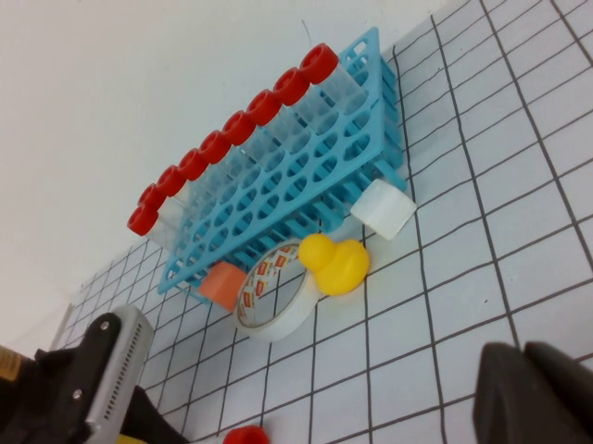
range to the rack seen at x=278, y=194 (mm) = 447
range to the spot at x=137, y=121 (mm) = 646
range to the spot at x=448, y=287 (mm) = 340
